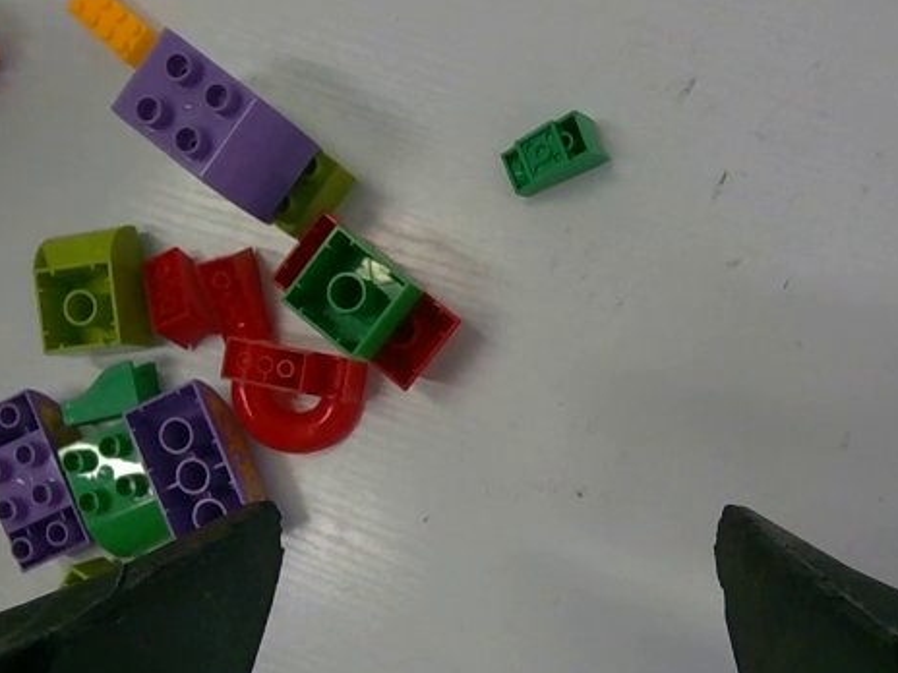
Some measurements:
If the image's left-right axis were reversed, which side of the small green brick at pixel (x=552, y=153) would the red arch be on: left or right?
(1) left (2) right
(2)
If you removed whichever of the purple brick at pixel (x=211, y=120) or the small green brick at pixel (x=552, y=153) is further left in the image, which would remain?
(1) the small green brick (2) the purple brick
(1)
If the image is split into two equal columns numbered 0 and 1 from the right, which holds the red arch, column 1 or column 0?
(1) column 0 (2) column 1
(2)
